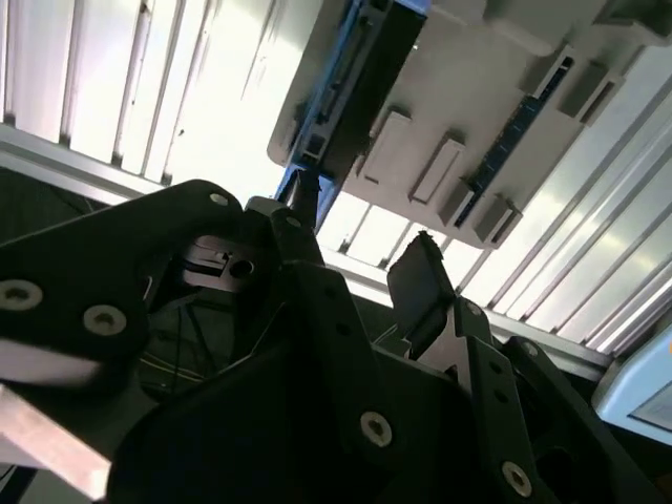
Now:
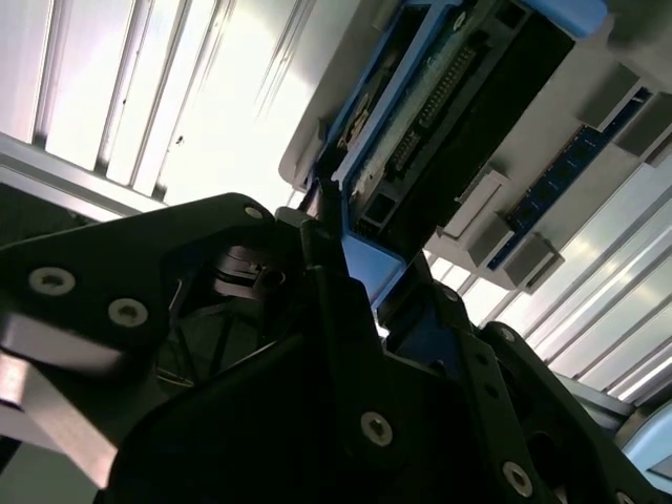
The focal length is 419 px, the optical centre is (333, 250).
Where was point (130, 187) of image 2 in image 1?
[142, 176]
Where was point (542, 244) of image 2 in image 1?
[503, 202]
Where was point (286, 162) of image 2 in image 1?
[272, 145]
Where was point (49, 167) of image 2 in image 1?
[74, 162]
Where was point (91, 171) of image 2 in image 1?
[109, 164]
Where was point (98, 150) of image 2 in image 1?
[113, 146]
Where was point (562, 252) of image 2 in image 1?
[527, 208]
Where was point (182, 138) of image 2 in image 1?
[183, 131]
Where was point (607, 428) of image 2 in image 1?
[589, 381]
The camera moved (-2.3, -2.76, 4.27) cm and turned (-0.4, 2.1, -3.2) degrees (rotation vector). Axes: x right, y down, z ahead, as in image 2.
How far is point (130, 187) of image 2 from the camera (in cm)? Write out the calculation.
In image 1: (142, 176)
Lens distortion: small
With the camera's turn undone = (142, 176) rotated by (0.4, -2.1, 3.2) degrees = (127, 160)
Parallax in y = 160 - 187 = -27 px
Pixels from centre = 160 - 250 = -90 px
Depth = (focal length * move down - pixels from centre * move ahead) / parallax = (419 * (-2.76) - (-90) * 4.27) / (-27) = (-1156.44 - (-384.3)) / (-27) = -772.14 / (-27) = 28.6 cm
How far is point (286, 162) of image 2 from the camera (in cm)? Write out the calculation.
In image 1: (272, 145)
Lens distortion: small
With the camera's turn undone = (272, 145) rotated by (0.4, -2.1, 3.2) degrees = (262, 138)
Parallax in x = 262 - 286 = -24 px
Pixels from centre = 262 - 333 = -71 px
Depth = (focal length * move right - pixels from centre * move ahead) / parallax = (419 * (-2.3) - (-71) * 4.27) / (-24) = (-963.7 - (-303.17)) / (-24) = -660.53 / (-24) = 27.5 cm
